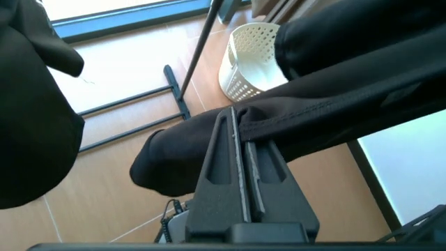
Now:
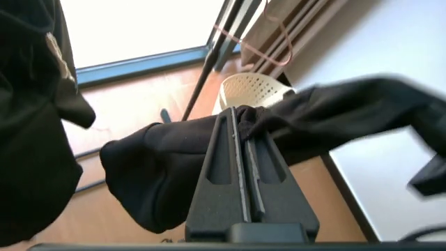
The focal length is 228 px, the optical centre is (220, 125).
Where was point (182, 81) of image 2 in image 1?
[187, 35]
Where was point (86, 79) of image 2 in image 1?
[81, 31]
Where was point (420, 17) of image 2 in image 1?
out of view
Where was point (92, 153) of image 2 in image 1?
[92, 111]
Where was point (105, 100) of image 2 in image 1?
[103, 55]
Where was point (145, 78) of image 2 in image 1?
[145, 30]
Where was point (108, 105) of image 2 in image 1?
[106, 61]
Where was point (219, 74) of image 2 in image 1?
[228, 27]
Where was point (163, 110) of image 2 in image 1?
[166, 66]
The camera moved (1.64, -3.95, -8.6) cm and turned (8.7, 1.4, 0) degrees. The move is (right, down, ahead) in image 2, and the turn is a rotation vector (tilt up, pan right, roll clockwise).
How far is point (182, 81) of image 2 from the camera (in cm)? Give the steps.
Same point in image 1: (187, 35)
Lens distortion: small
Without the rotation = (187, 35) rotated by (-8.7, -1.4, 0) degrees = (183, 73)
Disparity in y = 73 - 81 = -8 px, too small to triangulate
Estimated depth ≈ 144.8 cm
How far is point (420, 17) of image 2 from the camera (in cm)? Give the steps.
Same point in image 1: out of view, so can't triangulate
Estimated depth ≈ 87.7 cm
